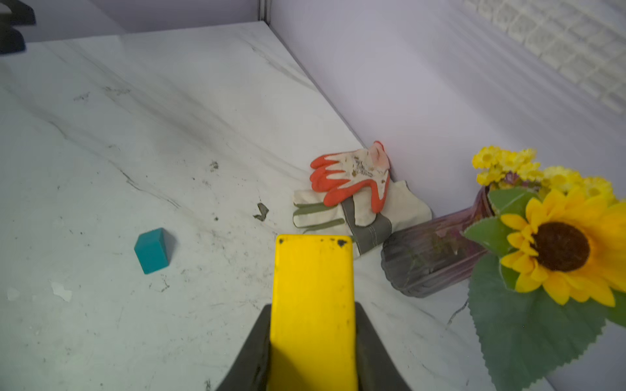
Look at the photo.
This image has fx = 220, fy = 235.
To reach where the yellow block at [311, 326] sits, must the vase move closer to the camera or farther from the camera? closer
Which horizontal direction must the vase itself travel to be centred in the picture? left
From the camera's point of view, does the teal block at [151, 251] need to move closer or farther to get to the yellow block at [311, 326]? closer
